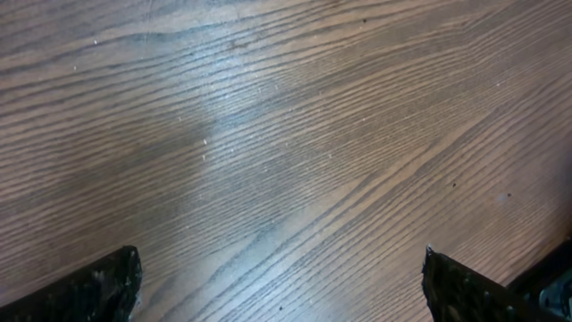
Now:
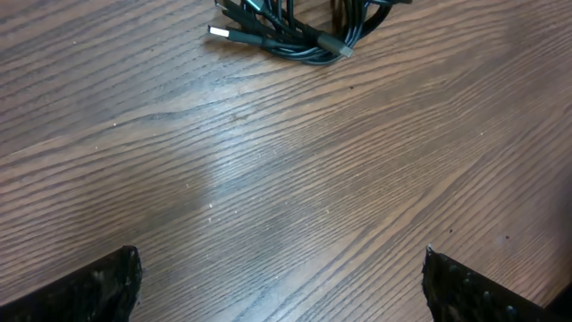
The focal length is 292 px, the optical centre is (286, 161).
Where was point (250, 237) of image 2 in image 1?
[247, 178]
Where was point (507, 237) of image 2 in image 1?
[509, 195]
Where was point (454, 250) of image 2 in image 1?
[455, 205]
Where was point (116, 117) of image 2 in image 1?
[97, 34]
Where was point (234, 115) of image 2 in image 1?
[233, 42]
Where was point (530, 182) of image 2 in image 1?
[540, 140]
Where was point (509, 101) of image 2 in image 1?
[532, 50]
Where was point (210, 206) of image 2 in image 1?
[204, 142]
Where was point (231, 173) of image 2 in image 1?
[228, 107]
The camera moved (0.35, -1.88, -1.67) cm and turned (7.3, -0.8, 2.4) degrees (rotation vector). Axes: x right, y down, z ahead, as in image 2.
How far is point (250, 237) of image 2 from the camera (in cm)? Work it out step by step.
In image 1: (247, 178)
Lens distortion: small
Without the rotation = (247, 178) rotated by (-7.3, 0.8, -2.4) degrees = (252, 217)
Disparity in y = 217 - 237 = -20 px
Pixels from centre = 217 - 161 = 56 px
Depth = (focal length * move down - pixels from centre * move ahead) / disparity = (292 * (-1.88) - 56 * (-1.67)) / (-20) = (-548.96 - (-93.52)) / (-20) = -455.44 / (-20) = 22.8 cm
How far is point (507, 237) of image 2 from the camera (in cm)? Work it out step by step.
In image 1: (509, 195)
Lens distortion: small
Without the rotation = (509, 195) rotated by (-7.3, 0.8, -2.4) degrees = (522, 224)
Disparity in x = 522 - 507 = 15 px
Pixels from centre = 522 - 286 = 236 px
Depth = (focal length * move right - pixels from centre * move ahead) / disparity = (292 * 0.35 - 236 * (-1.67)) / 15 = (102.2 - (-394.12)) / 15 = 496.32 / 15 = 33.1 cm
